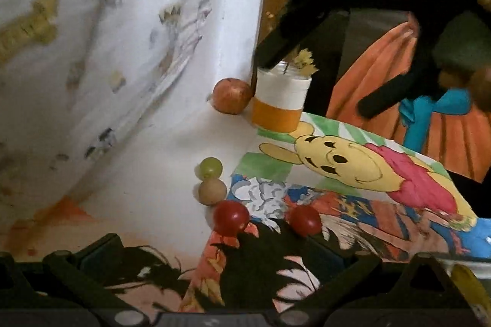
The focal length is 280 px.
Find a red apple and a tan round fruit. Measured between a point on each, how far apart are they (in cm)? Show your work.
Red apple: pixel (231, 95), depth: about 44.3 cm
Tan round fruit: pixel (212, 192), depth: about 25.9 cm
Gap in the image plane: about 14.2 cm
Depth gap = 44.3 - 25.9 = 18.4 cm
Total distance = sqrt(gap in the image plane^2 + depth gap^2) = sqrt(14.2^2 + 18.4^2) = 23.2 cm
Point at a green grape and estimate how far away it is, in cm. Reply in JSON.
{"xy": [210, 167], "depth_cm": 29.4}
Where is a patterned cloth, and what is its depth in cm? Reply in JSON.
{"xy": [38, 37], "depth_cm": 12.1}
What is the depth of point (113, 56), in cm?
20.7
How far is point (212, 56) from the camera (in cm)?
46.8
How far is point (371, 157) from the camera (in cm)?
39.4
